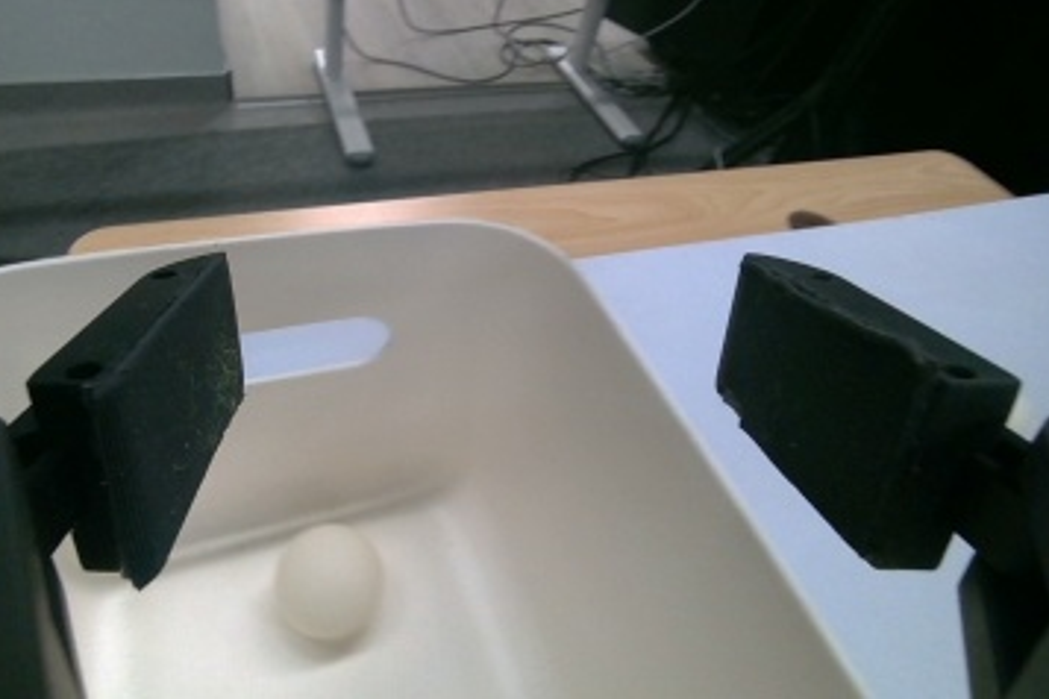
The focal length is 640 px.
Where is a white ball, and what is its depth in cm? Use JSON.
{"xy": [330, 574], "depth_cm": 24.4}
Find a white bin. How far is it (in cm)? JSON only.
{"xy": [480, 436], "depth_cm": 26.6}
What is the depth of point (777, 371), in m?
0.10
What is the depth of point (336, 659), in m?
0.24
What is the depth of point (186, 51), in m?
1.57
